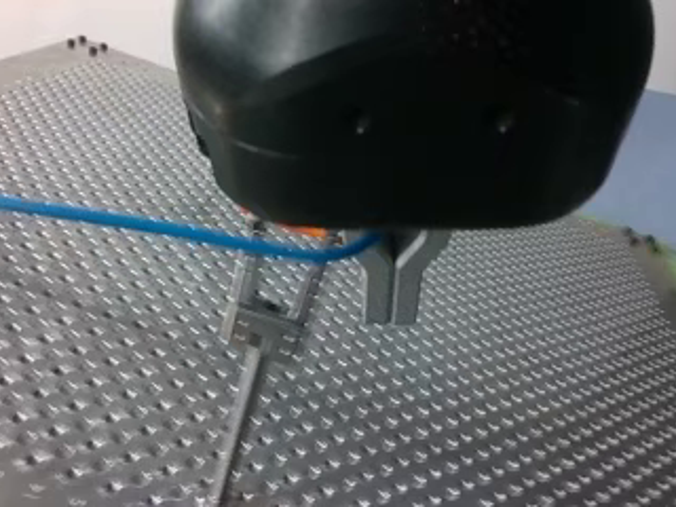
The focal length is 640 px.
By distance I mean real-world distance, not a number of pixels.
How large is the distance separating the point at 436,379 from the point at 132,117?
0.45 metres

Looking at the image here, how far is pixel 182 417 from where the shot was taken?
35.8cm

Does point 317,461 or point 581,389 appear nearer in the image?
point 317,461

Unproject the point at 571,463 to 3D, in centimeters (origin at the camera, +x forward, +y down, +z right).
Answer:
(42.4, 13.9, 15.4)

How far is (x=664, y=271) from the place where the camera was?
792 mm

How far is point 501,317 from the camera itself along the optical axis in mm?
566

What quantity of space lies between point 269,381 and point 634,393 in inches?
12.23

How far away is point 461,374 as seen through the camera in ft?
1.55

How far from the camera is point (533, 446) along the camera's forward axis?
1.398 ft

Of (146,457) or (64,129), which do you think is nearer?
(146,457)

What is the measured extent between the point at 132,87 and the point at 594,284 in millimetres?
581

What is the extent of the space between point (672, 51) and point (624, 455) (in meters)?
1.05

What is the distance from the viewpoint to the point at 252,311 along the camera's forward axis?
251mm

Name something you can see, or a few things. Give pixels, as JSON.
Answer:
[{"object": "blue cable", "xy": [100, 218]}]

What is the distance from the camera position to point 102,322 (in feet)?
1.33

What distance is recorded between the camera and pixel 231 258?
20.38 inches

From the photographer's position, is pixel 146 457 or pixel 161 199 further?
pixel 161 199

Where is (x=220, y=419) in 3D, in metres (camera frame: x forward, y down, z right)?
(0.365, 0.095, -0.067)
